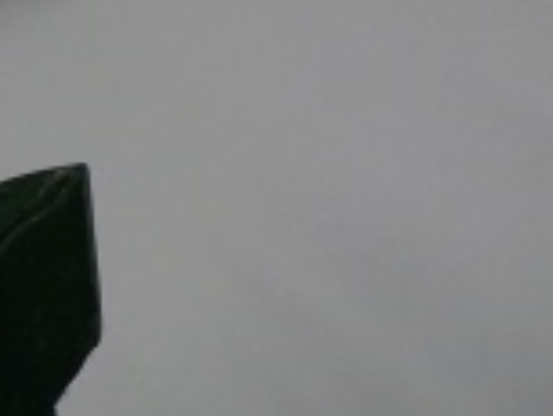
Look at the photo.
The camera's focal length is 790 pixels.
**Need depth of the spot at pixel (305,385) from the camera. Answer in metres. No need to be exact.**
0.22

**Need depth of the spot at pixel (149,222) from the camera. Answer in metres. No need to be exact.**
0.28

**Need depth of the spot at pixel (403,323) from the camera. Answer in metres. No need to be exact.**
0.23

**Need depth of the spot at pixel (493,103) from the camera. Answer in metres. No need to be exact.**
0.28

